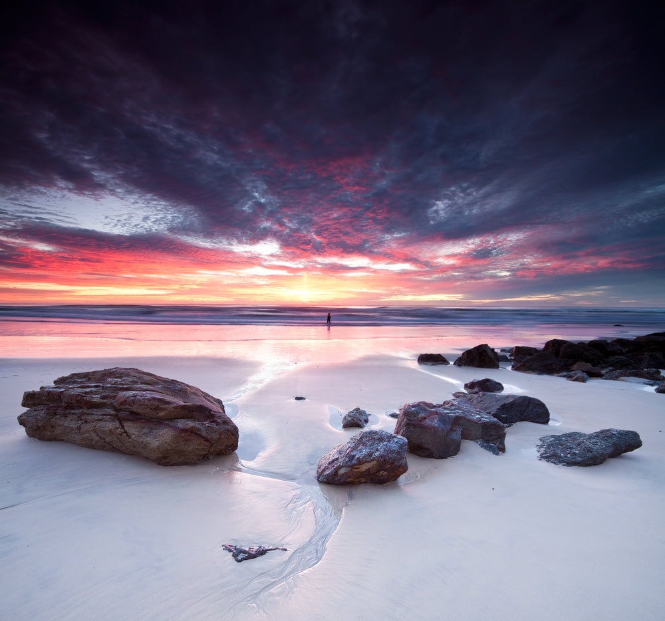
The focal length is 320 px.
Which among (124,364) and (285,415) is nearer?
(285,415)

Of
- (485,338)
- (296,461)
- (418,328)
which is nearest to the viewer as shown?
(296,461)

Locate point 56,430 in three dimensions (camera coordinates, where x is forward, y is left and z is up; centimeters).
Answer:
(413, 354, -154)

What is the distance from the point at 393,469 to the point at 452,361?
31.9 feet

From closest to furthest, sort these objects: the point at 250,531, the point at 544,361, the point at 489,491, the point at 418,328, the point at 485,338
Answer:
the point at 250,531 < the point at 489,491 < the point at 544,361 < the point at 485,338 < the point at 418,328

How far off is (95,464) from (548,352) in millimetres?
12565

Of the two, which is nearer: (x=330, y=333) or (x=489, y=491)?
(x=489, y=491)

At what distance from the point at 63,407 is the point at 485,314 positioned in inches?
2682

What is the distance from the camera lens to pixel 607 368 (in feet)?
35.8

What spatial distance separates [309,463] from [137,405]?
233 centimetres

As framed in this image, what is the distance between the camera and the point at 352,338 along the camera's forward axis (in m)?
20.3

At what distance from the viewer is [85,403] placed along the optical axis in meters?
4.20

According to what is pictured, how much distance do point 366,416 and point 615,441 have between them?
139 inches

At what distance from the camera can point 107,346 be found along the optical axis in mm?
14805

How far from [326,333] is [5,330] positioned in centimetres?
2060

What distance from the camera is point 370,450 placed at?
3.70 meters

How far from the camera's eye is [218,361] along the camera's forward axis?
11453 mm

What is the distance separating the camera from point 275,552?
2691 millimetres

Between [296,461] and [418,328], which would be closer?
[296,461]

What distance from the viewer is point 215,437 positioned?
164 inches

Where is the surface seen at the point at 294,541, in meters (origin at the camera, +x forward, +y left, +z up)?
(2.86, 0.34, -2.05)

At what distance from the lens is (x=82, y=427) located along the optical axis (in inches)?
159

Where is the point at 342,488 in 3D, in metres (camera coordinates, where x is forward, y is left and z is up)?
(3.68, -0.11, -2.04)
